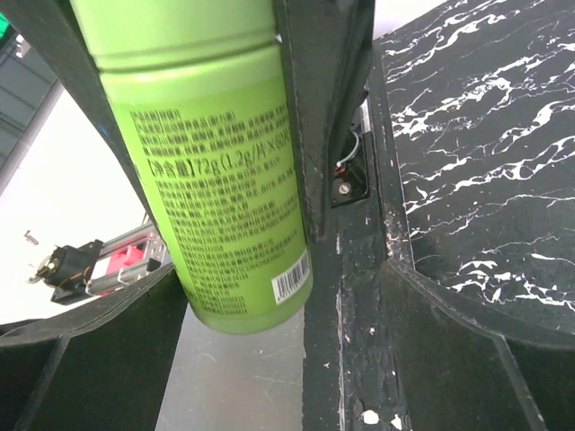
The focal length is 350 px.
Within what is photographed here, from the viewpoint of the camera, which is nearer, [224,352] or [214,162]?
[214,162]

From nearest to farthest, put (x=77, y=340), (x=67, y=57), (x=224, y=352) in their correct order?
(x=77, y=340)
(x=67, y=57)
(x=224, y=352)

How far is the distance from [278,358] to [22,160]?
2144mm

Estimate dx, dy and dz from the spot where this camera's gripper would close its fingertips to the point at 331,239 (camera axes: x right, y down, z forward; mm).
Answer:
(64, 10, 364)

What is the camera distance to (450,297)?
0.098 meters

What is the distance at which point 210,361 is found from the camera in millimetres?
542

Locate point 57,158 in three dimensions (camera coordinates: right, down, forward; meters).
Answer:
(-1.384, -0.365, 2.097)

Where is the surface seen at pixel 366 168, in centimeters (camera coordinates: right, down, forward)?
(11.8, -7.7, 53.4)

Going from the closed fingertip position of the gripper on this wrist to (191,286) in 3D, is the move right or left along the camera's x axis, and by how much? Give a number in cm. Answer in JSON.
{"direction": "left", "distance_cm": 3.1}

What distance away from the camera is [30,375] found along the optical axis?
2.27 inches

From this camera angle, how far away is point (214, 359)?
540mm

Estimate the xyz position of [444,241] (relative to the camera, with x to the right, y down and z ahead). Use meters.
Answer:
(0.182, 0.026, 0.409)

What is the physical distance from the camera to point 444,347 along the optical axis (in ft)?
0.292

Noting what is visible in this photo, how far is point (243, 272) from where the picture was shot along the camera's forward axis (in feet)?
0.356

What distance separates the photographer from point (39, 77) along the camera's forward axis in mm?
2189

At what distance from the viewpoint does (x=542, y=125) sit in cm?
40.2

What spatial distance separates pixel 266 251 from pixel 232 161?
32 mm

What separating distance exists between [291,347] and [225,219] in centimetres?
40.7

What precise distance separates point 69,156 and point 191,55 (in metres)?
2.465

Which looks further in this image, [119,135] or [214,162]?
[119,135]

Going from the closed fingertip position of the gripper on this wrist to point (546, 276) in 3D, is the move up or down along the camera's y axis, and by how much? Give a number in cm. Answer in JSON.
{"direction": "down", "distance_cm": 3.5}

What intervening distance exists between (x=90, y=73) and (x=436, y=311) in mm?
116

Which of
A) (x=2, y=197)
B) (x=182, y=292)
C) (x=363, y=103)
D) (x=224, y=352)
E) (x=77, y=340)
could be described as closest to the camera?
(x=77, y=340)

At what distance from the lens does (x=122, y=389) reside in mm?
90

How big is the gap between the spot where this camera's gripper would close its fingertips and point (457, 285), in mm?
298

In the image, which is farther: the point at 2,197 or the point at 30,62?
the point at 30,62
